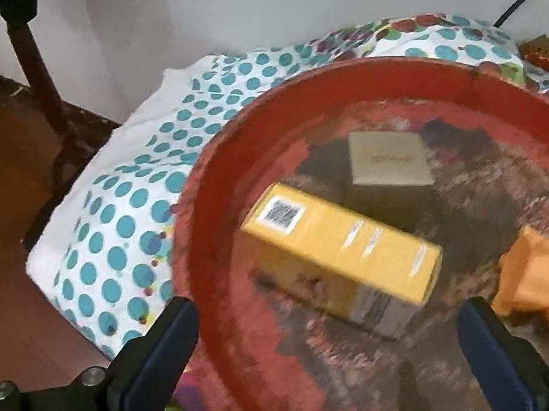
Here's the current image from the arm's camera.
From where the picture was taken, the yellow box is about 14.6 cm away.
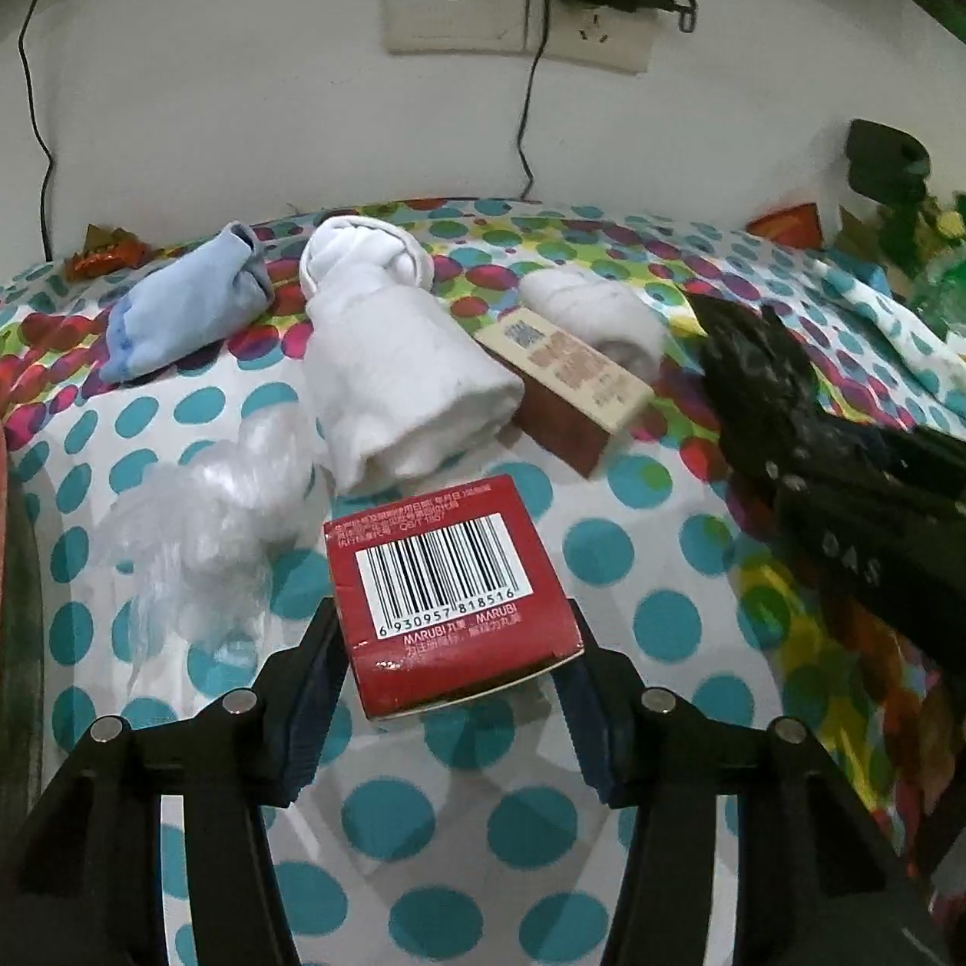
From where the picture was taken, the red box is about 9.0 cm away.
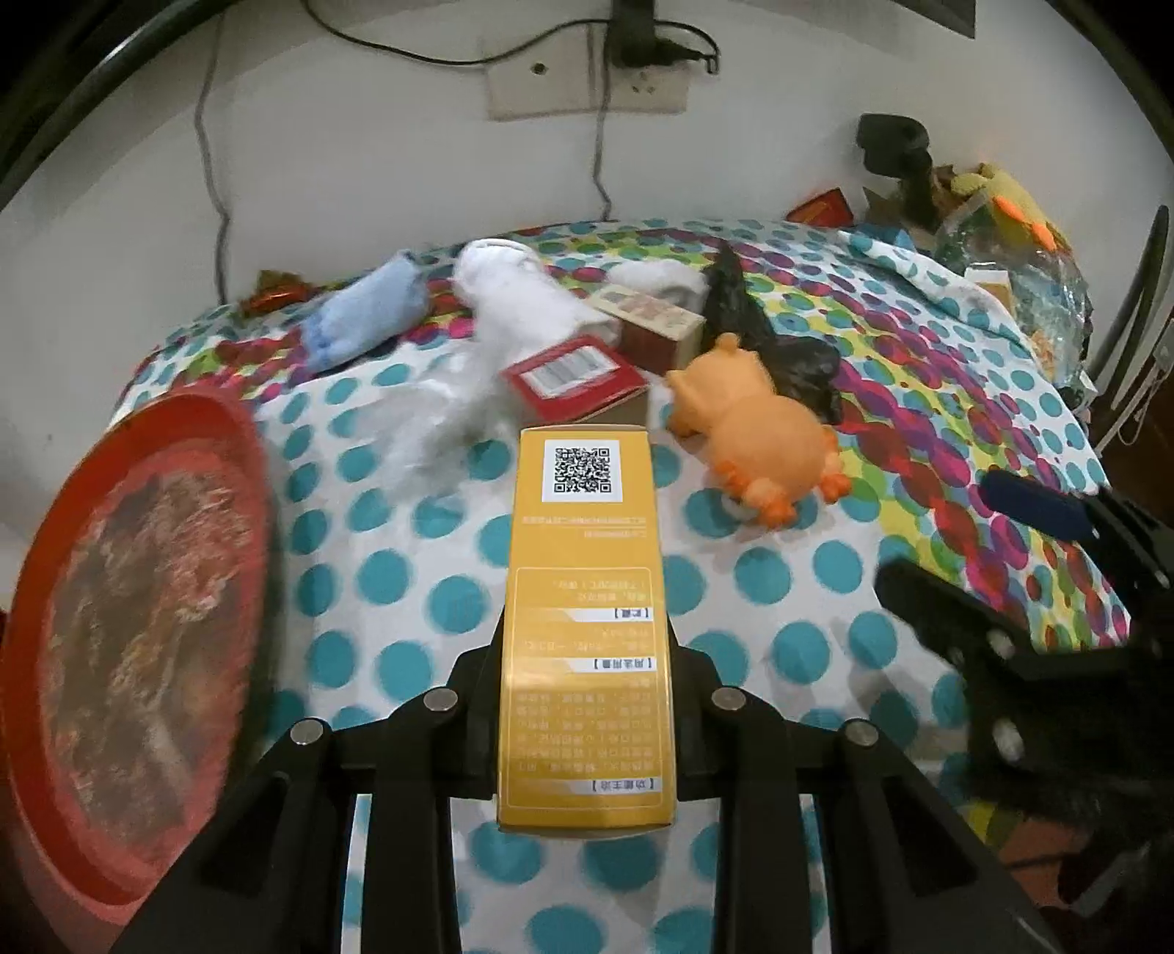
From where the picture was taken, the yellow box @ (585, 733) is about 7.0 cm away.
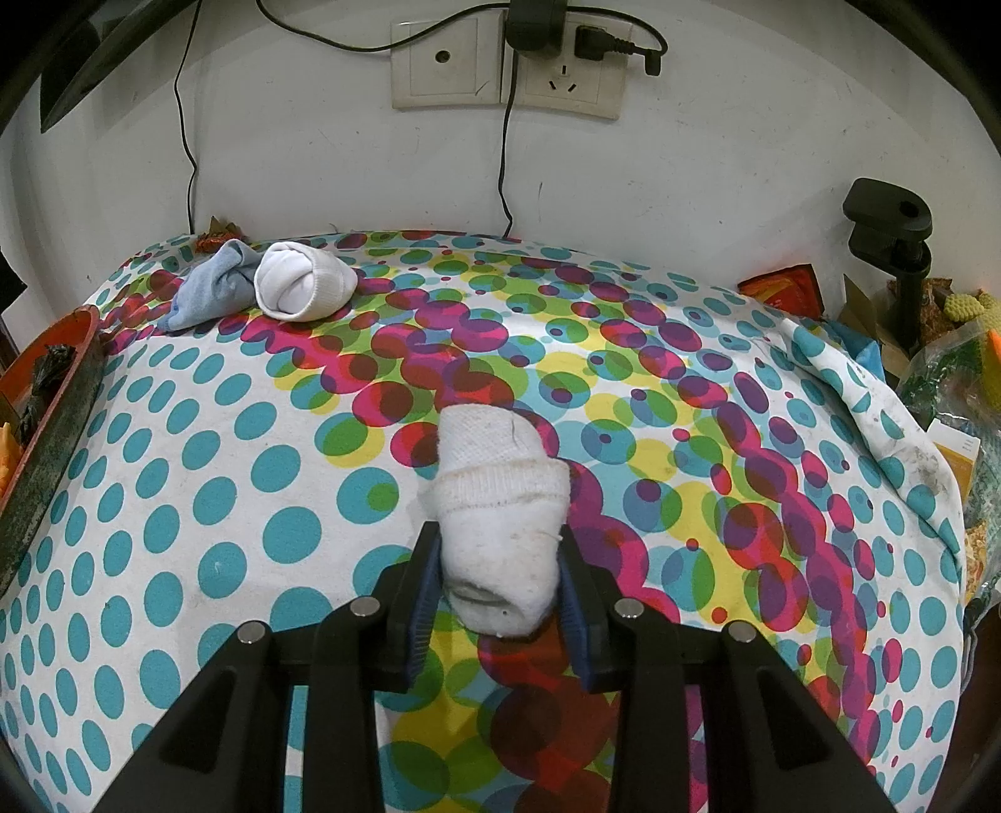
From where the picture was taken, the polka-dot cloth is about 14.6 cm away.
